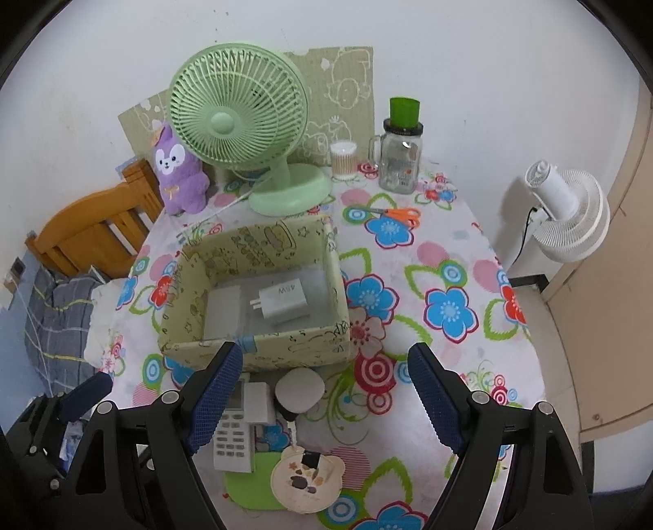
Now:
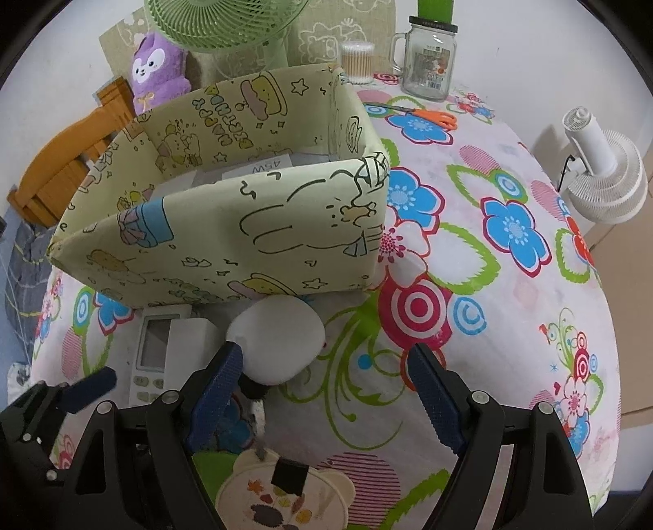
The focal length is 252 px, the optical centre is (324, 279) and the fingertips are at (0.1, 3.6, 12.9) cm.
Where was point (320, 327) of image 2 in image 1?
[322, 383]
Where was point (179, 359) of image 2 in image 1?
[252, 404]
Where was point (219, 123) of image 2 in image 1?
[251, 252]
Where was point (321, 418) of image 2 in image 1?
[326, 428]
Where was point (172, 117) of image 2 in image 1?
[217, 246]
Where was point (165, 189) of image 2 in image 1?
[219, 297]
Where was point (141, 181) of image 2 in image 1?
[199, 289]
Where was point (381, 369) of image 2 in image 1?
[356, 403]
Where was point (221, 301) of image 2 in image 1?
[267, 370]
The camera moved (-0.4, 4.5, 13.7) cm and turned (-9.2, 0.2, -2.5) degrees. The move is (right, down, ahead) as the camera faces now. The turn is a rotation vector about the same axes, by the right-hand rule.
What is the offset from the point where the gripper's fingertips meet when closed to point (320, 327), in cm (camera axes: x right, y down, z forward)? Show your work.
Match in image 1: (322, 383)
Lens distortion: too large to triangulate
Depth by eye ≈ 13.9 cm
Right of the camera = (x - centre x) * depth / focal length = (320 - 324) * 13.9 / 252 = -0.2 cm
Down from the camera = (y - centre y) * depth / focal length = (327 - 279) * 13.9 / 252 = 2.6 cm
From the fingertips = (right, down, depth) - fingertips = (-0.2, 2.6, 13.9) - (0.1, 3.6, 12.9) = (-0.3, -1.0, 1.0) cm
Between the fingers? maybe
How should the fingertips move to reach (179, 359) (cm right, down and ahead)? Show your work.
Match in image 1: (252, 404)
Lens distortion: too large to triangulate
Depth by eye ≈ 11.3 cm
Right of the camera ≈ -7.7 cm
Down from the camera ≈ 4.3 cm
From the fingertips = (right, down, depth) - fingertips = (-7.7, 4.3, 11.3) - (0.1, 3.6, 12.9) = (-7.8, 0.7, -1.6) cm
Between the fingers? no
